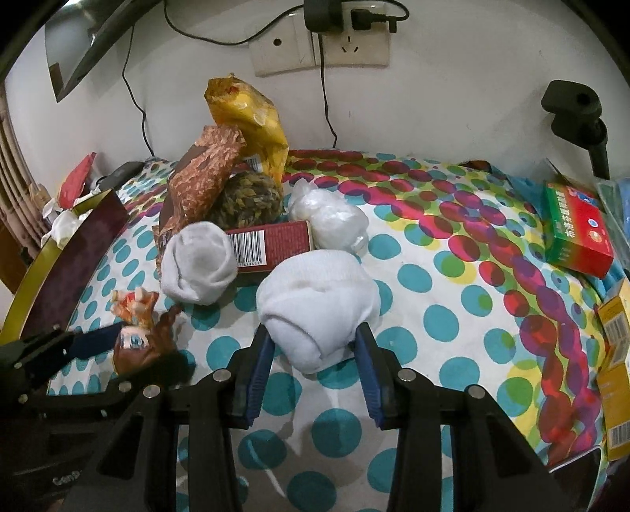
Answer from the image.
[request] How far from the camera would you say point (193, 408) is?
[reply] about 6 centimeters
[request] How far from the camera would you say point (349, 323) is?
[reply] about 10 centimeters
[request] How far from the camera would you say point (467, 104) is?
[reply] about 19 centimeters
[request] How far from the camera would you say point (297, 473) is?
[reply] about 9 centimeters
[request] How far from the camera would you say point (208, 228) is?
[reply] about 13 centimeters
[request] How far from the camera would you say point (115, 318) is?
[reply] about 16 centimeters
